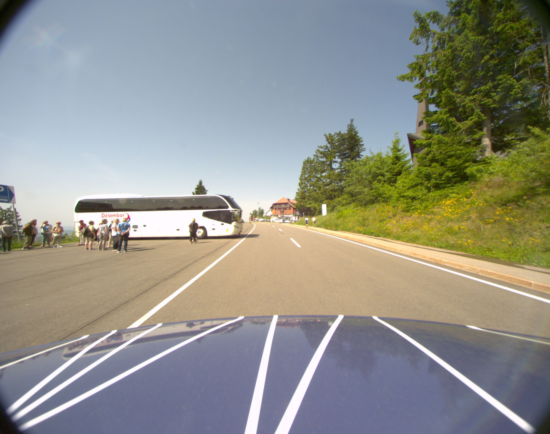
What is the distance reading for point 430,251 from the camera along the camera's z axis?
873cm

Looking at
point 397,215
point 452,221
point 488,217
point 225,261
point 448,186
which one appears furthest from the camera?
point 397,215

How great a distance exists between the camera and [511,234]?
702 centimetres

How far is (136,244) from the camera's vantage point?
13.3 m

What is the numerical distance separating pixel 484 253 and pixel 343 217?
16615 mm

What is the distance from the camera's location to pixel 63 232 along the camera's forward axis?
12.0 m

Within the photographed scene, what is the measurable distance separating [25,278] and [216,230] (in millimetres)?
9072

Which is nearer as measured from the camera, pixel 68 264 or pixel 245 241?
pixel 68 264

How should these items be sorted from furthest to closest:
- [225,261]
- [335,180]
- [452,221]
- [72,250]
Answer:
[335,180]
[72,250]
[452,221]
[225,261]

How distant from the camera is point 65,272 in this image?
6.53 meters

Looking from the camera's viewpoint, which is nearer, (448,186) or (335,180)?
(448,186)

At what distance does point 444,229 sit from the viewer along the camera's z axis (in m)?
10.0

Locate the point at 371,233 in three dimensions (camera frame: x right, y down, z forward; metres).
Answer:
(7.17, 1.08, 14.60)

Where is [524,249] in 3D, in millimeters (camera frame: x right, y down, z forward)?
(8188, 1009, 6369)

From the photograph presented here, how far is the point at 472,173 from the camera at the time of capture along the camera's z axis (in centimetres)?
1088

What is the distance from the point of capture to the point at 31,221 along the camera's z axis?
1132 cm

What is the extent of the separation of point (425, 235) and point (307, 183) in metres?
46.6

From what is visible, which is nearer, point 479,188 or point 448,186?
point 479,188

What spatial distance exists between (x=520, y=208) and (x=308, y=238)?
409 inches

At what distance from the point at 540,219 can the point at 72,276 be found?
642 inches

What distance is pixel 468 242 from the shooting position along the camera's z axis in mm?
8142

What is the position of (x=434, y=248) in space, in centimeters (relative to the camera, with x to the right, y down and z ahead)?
(750, 142, 916)

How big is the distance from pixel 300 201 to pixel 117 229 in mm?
48768
